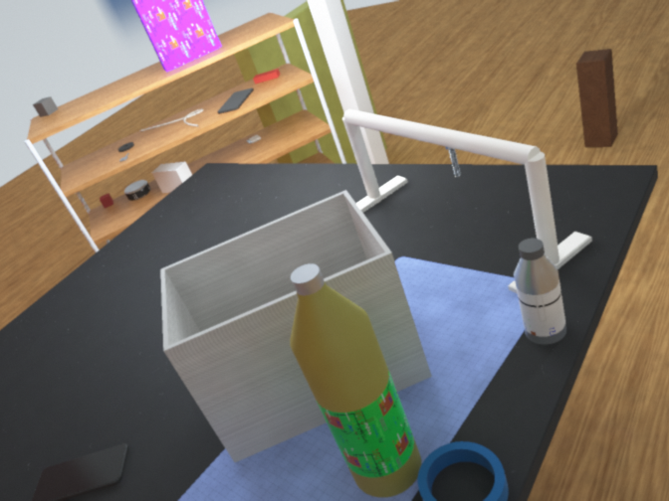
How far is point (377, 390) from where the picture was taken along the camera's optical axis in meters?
0.650

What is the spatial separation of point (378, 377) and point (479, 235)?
1.723ft

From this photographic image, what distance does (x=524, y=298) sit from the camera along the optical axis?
32.22 inches

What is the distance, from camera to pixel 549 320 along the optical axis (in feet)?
2.705

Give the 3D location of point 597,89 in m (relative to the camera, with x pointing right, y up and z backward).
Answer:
(0.978, 0.598, -2.325)

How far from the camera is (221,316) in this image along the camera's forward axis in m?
0.956

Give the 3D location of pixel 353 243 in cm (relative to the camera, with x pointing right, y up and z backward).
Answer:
(3.0, 1.2, -95.6)

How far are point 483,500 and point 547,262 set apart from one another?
0.304 m

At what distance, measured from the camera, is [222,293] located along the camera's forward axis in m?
0.937

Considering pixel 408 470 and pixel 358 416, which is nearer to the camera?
pixel 358 416

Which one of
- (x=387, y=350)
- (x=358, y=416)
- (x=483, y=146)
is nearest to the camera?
(x=358, y=416)

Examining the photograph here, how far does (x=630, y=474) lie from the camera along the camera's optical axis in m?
1.359

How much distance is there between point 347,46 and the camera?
2.015 meters

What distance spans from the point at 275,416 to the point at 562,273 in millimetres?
486

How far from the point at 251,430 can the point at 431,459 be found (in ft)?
0.810

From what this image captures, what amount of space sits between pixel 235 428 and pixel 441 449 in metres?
0.272

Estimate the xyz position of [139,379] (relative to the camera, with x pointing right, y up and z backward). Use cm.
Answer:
(-34.3, -22.7, -106.4)

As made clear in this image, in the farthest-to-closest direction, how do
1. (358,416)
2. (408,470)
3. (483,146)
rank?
(483,146), (408,470), (358,416)

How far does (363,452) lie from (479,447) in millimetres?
140

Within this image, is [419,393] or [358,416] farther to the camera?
[419,393]

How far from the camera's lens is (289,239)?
0.923m

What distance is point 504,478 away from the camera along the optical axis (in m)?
0.680

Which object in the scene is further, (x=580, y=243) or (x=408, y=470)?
(x=580, y=243)
